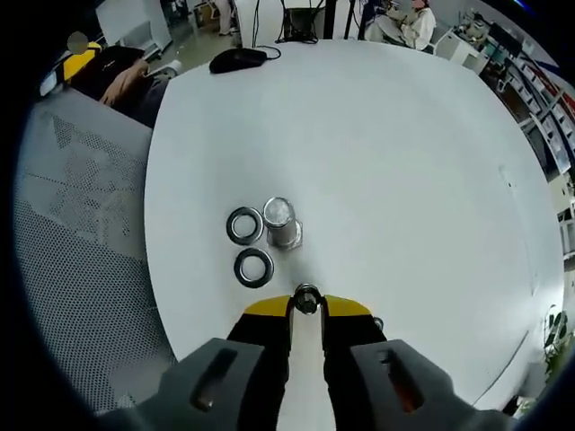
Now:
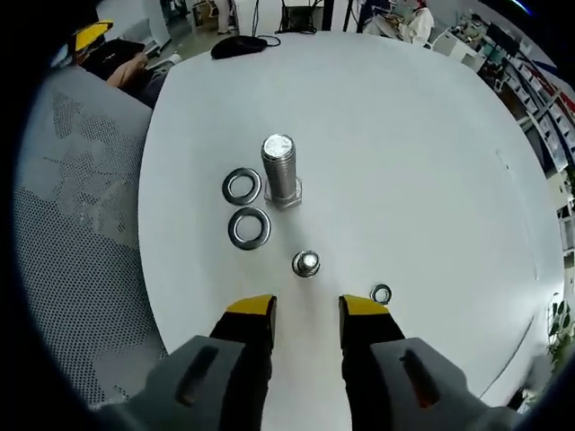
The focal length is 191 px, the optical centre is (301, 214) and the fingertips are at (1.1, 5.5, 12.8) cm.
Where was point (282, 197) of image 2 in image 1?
[284, 242]
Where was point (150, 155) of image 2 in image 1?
[153, 181]
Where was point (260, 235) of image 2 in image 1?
[264, 276]
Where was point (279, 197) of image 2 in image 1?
[281, 242]
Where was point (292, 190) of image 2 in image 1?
[293, 236]
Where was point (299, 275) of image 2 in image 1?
[300, 310]
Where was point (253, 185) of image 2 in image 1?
[256, 226]
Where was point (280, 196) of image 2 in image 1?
[282, 241]
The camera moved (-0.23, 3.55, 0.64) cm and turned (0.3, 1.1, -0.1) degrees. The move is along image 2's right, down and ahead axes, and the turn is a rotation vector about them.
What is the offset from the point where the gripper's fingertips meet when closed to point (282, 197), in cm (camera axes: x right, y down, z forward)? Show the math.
In image 1: (284, 242)
Lens distortion: small
Corrected for the turn = (284, 242) rotated by (-0.3, -1.1, 0.1) degrees = (280, 243)
Parallax in y = 243 - 197 = 46 px
Pixels from centre = 243 - 214 = 29 px
Depth = (focal length × move down - pixels from centre × move ahead) / parallax = (191 × 3.55 - 29 × 0.64) / 46 = (678.05 - 18.56) / 46 = 659.49 / 46 = 14.3 cm
Right of the camera = (x - centre x) × depth / focal length = (282 - 301) × 14.3 / 191 = -1.4 cm
Down from the camera = (y - centre y) × depth / focal length = (197 - 214) × 14.3 / 191 = -1.3 cm
Offset = (right, down, depth) - fingertips = (-1.4, -1.3, 14.3) - (1.1, 5.5, 12.8) = (-2.5, -6.8, 1.5) cm
Between the fingers? no
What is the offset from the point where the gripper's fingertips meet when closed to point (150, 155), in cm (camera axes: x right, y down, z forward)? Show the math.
In image 1: (153, 181)
Lens distortion: too large to triangulate
Depth by eye ≈ 17.2 cm
Right of the camera ≈ -18.8 cm
Down from the camera ≈ -7.3 cm
Offset = (right, down, depth) - fingertips = (-18.8, -7.3, 17.2) - (1.1, 5.5, 12.8) = (-19.9, -12.8, 4.4) cm
Between the fingers? no
